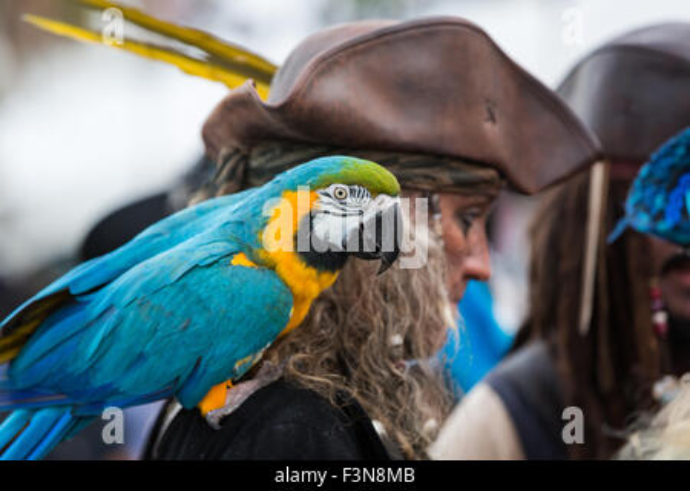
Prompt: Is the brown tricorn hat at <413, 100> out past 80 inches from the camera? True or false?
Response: false

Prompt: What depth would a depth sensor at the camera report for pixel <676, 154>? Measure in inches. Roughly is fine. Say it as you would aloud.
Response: forty-three inches

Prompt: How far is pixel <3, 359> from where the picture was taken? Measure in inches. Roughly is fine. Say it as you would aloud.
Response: thirty-three inches

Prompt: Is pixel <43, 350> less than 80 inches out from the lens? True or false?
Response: true

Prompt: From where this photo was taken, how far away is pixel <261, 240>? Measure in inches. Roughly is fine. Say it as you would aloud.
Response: thirty-four inches

